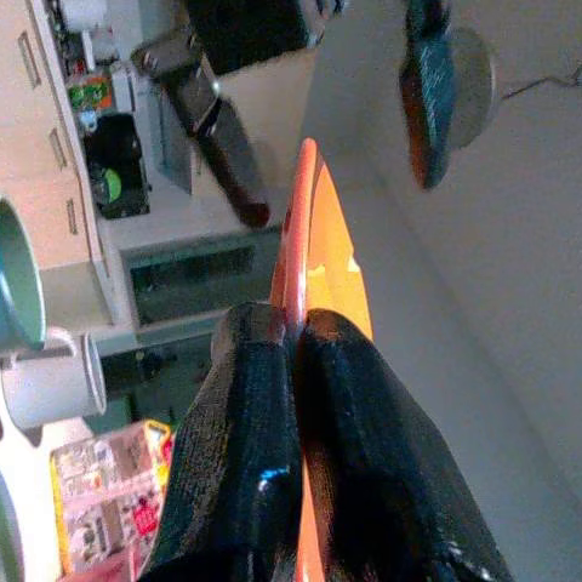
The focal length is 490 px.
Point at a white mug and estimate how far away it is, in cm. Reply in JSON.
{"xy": [51, 384], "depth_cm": 44.8}
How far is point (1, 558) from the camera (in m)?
0.318
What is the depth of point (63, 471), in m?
0.533
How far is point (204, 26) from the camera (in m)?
0.167
